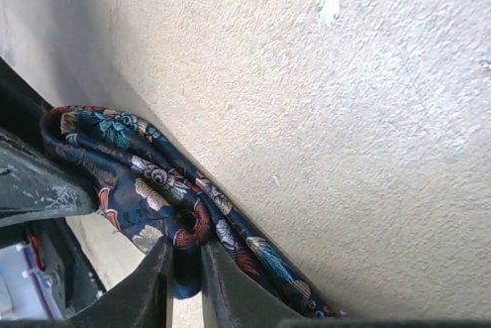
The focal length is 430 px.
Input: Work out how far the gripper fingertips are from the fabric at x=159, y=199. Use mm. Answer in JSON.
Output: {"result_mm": 18}
